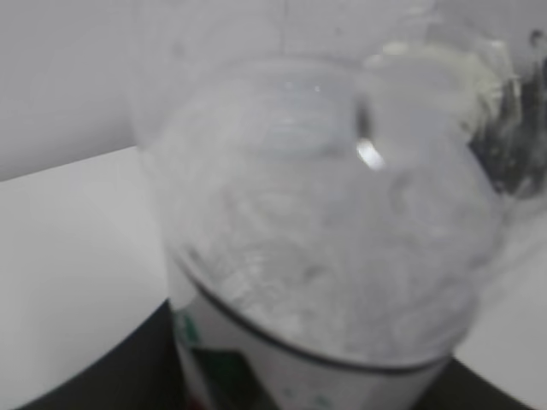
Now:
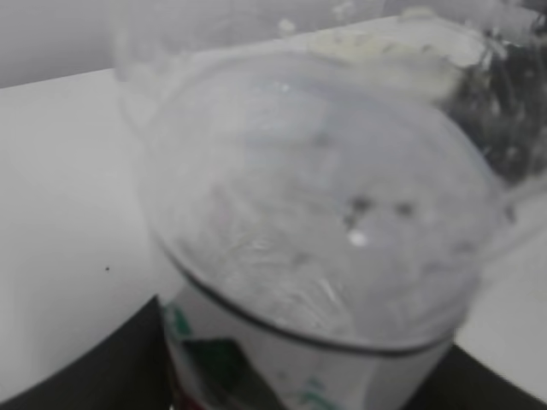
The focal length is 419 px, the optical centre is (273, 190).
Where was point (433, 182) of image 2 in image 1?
[480, 245]
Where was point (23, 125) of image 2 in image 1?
[104, 197]
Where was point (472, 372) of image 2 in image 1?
on the gripper
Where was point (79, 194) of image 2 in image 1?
[156, 263]
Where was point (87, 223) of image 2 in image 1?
[166, 292]
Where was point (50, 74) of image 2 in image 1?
[122, 145]
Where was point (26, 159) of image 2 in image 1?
[109, 231]
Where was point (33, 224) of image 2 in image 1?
[121, 294]
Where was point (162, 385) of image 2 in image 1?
on the gripper
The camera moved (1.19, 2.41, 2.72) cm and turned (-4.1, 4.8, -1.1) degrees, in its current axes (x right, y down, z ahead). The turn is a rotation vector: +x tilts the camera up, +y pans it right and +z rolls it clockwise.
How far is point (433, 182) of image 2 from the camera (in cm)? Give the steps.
Match in image 1: (480, 245)
Lens distortion: small
Corrected for the turn = (480, 245) rotated by (4.1, -4.8, 1.1) degrees = (436, 217)
Shift in y = 217 - 182 = 35 px
Pixels from centre = 217 - 190 = 27 px
Depth = (focal length · move down - pixels from centre · move ahead) / shift = (419 · 2.41 - 27 · 2.72) / 35 = (1009.79 - 73.44) / 35 = 936.35 / 35 = 26.8 cm
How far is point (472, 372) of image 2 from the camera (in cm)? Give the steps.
Match in image 1: it moves with the camera, so can't triangulate
Estimated depth ≈ 7.6 cm
